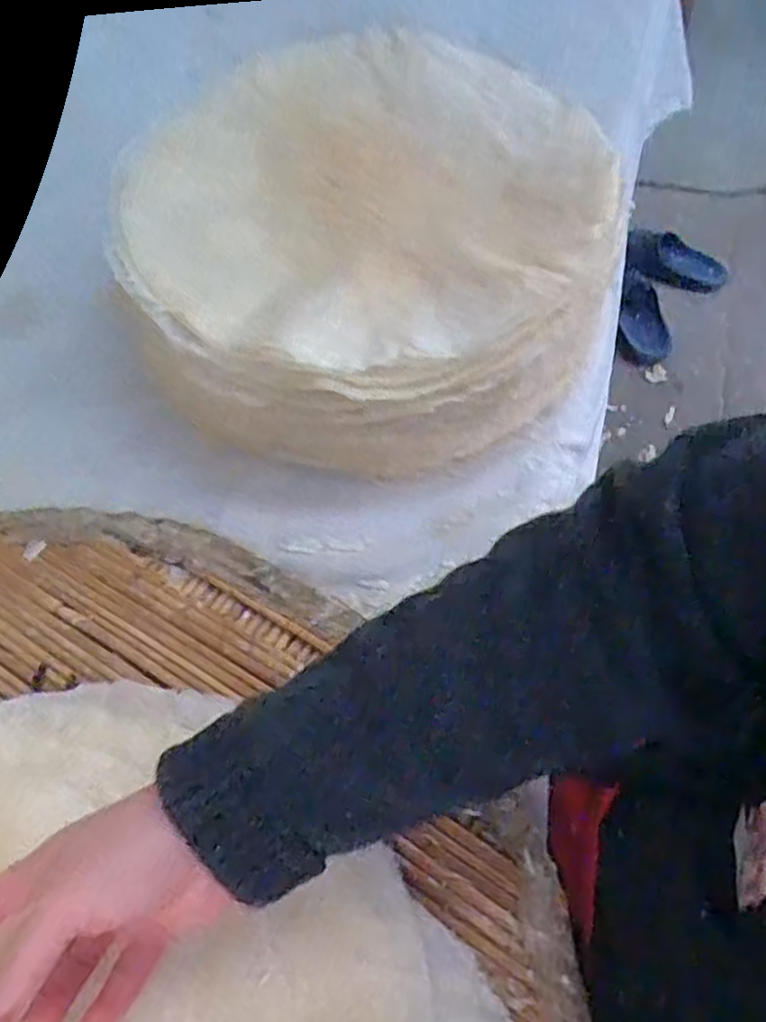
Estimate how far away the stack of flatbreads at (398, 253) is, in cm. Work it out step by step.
Edge pixels: (109, 253), (620, 253)
Actual span ~ 40.8 cm
Span in pixels = 620 - 109 = 511 px
Focal length ~ 720 px
Depth = focal length * actual span / span in pixels = 720 * 40.8 / 511 = 57.5 cm
